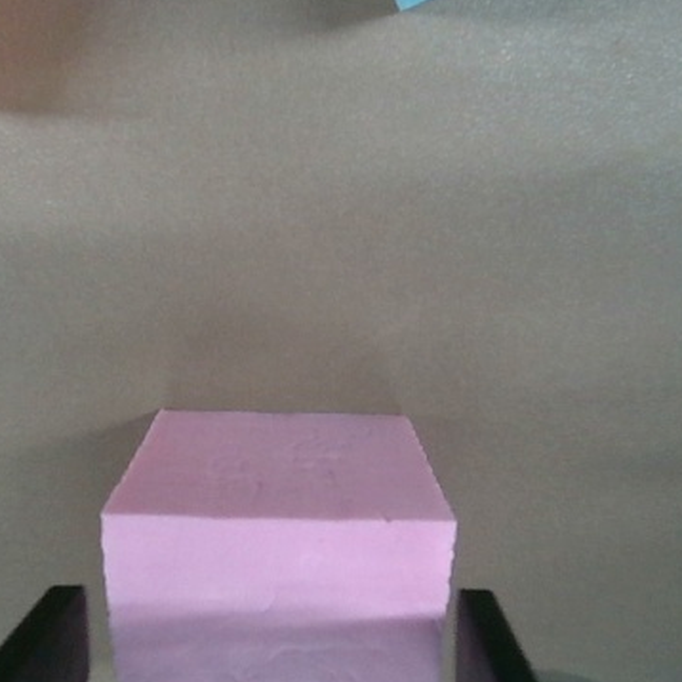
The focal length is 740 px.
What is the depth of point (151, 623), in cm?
13.1
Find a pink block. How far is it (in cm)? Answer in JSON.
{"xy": [279, 547], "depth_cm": 12.8}
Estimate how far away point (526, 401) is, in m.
0.187
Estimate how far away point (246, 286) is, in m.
0.177
